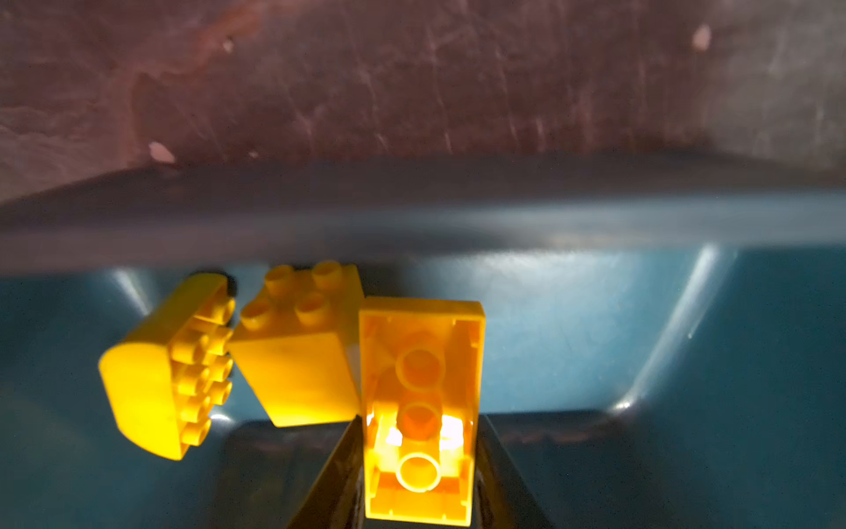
[request] So, the curved-backed brick at (142, 389) or the oblong brick at (419, 366), which would you say is closer to the gripper's fingertips?
[reply] oblong brick
[request] which direction does the square four-stud brick at (298, 366) need to be dragged to reach the curved-backed brick at (142, 389), right or left?
[reply] left
